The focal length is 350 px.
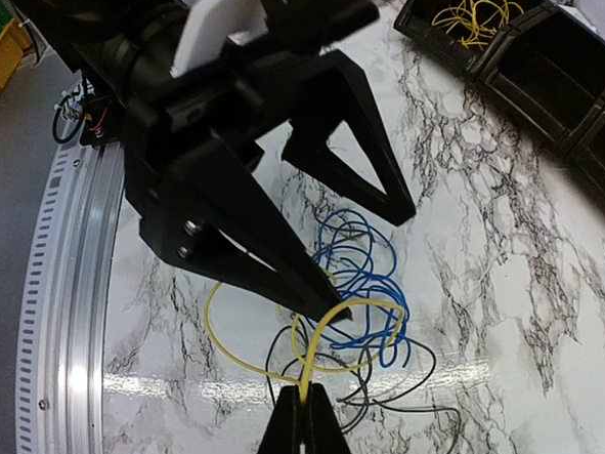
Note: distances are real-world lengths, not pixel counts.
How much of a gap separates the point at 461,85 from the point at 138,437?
1.568 ft

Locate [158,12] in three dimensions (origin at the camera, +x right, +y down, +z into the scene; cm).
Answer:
(-6.3, -9.4, 12.6)

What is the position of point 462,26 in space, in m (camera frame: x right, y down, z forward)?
(0.206, -0.256, 0.371)

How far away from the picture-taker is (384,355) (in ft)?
0.836

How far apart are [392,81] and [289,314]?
10.58 inches

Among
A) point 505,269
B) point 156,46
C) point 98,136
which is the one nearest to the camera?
point 156,46

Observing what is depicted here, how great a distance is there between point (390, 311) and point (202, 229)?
0.186 m

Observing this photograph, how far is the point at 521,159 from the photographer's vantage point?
0.308 meters

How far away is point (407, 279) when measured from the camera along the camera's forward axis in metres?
0.276

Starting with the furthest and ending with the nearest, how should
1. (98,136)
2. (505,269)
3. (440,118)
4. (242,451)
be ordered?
(98,136), (440,118), (505,269), (242,451)

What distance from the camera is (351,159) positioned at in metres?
0.326

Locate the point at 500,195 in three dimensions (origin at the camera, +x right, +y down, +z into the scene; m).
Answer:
(0.186, -0.029, 0.296)

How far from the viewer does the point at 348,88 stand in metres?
0.149

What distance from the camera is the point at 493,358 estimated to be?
0.243 meters

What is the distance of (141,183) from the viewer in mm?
123

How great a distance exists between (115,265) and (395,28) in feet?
1.315

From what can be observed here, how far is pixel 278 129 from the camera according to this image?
0.347 meters

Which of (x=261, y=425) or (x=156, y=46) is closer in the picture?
(x=156, y=46)

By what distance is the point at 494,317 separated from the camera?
25.5cm

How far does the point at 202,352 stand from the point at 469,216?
10.08 inches

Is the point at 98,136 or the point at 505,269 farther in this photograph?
the point at 98,136

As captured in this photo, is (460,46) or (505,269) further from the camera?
(460,46)

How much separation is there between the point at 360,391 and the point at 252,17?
24.9 cm
